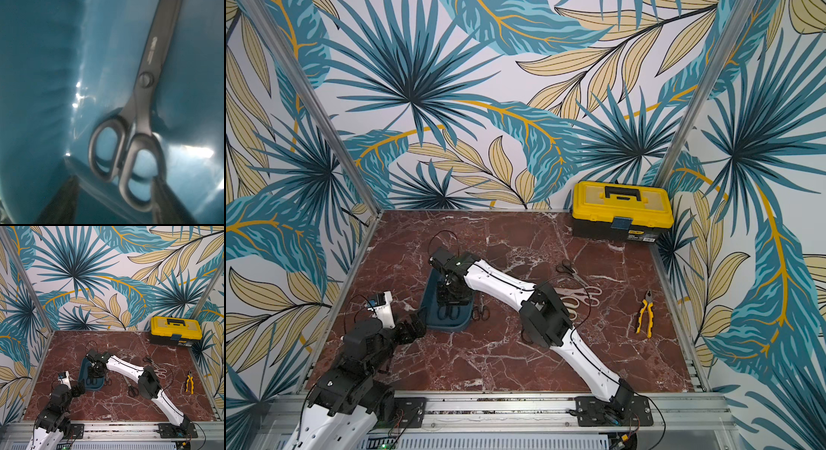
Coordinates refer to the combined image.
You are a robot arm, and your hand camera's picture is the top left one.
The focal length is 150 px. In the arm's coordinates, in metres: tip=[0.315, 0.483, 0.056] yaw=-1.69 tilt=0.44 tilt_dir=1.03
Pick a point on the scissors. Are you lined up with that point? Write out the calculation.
Scissors: pixel (145, 79)
Going straight down, the gripper lands at: (126, 159)
Gap right in the image: about 0.011 m
Gap up in the image: about 0.060 m
Image right, in the arm's axes = (cos(yaw), sin(yaw)) = (cos(-1.69), sin(-1.69)) = (-0.119, -0.993)
Image up, in the arm's axes = (-sin(yaw), cos(yaw)) = (0.993, -0.119)
Move = gap right * image right + gap up * image up = 0.011 * (-0.119, -0.993) + 0.060 * (0.993, -0.119) = (0.058, -0.018) m
Goal = tip + move = (0.315, 0.483) + (0.058, -0.018) = (0.373, 0.465) m
Length of the move = sqrt(0.058^2 + (-0.018)^2) = 0.061 m
Lined up (within 0.02 m)? 0.061 >= 0.02, so no
